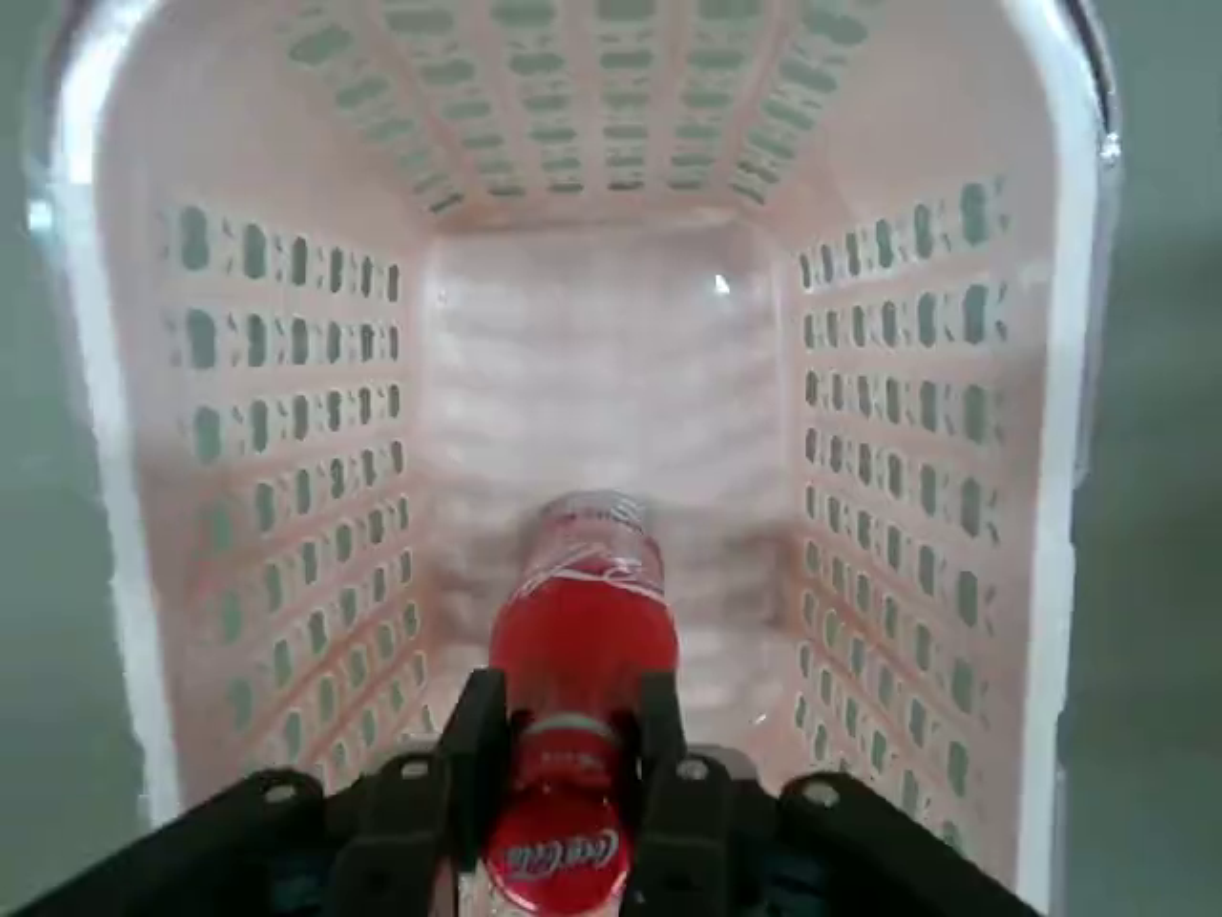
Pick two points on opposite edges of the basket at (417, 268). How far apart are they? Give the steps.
True span ≈ 19.3 cm
Edge pixels: (78, 364), (1078, 455)
Apparent span = √((1078 − 78)² + (455 − 364)²) = 1004 px
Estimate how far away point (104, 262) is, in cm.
13.6
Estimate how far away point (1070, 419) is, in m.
0.141
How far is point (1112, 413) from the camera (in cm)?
30.0
